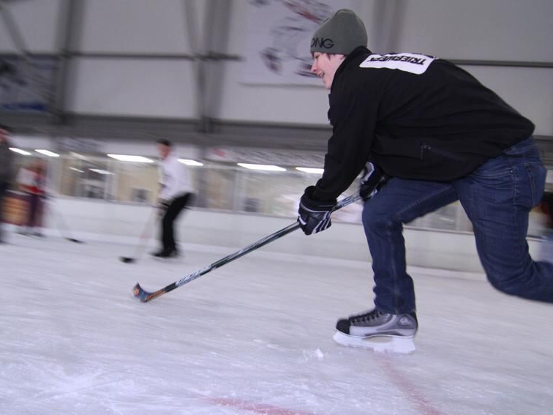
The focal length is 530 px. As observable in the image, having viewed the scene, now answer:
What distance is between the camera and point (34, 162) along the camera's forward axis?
7.87 meters

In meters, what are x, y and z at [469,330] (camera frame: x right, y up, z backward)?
(0.91, -0.58, -2.54)

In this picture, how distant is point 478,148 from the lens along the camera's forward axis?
58.4 inches

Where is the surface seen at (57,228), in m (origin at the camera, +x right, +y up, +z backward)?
(-3.58, -0.35, -8.47)

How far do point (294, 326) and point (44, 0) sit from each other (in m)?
12.1

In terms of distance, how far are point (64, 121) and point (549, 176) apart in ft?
32.3

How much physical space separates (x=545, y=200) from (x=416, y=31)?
5.76 m

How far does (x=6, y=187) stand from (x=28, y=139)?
7142 millimetres

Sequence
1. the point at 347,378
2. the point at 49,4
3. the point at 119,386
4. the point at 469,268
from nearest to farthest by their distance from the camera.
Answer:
the point at 119,386 → the point at 347,378 → the point at 469,268 → the point at 49,4

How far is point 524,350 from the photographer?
2.14m

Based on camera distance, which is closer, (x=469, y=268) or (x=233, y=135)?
(x=469, y=268)

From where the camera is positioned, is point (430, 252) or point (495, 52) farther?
point (495, 52)

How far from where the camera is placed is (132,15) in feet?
37.1

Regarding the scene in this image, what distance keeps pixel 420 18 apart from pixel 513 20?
159 cm

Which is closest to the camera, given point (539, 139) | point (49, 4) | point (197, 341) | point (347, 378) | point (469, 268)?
point (347, 378)

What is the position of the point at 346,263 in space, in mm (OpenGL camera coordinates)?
(1006, -814, -7681)

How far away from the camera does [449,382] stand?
60.0 inches

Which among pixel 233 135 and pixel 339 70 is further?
pixel 233 135

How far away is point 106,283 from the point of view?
302 centimetres

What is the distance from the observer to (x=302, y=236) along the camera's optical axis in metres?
8.21

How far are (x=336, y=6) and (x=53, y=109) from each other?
6.49 meters

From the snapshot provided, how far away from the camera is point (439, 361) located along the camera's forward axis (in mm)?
1798

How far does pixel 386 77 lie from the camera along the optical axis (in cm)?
154
